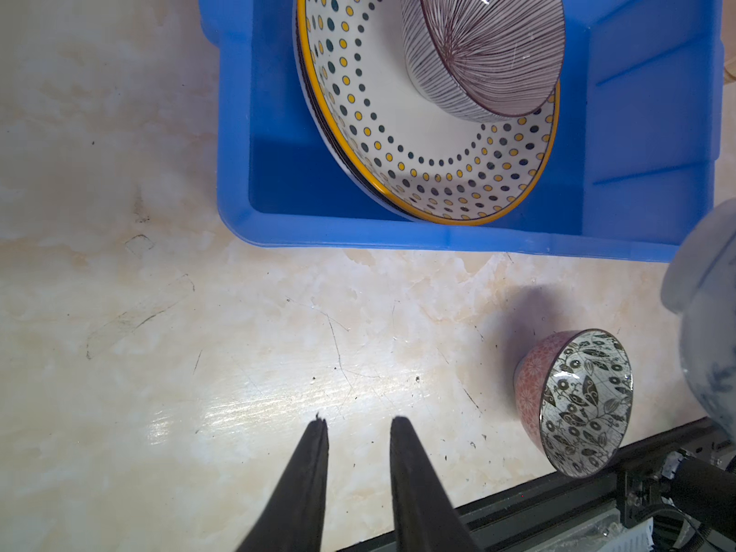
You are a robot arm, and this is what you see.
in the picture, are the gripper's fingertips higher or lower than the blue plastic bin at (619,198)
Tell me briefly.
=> In the picture, the gripper's fingertips appear lower than the blue plastic bin at (619,198).
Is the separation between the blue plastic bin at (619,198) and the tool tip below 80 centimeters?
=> yes
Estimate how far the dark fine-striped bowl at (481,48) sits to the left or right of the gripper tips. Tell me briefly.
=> Approximately 9.2 centimeters to the right.
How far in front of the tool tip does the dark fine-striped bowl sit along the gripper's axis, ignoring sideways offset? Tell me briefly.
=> About 19.5 centimeters.
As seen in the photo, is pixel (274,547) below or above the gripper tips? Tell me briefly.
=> In the photo, pixel (274,547) is below the gripper tips.
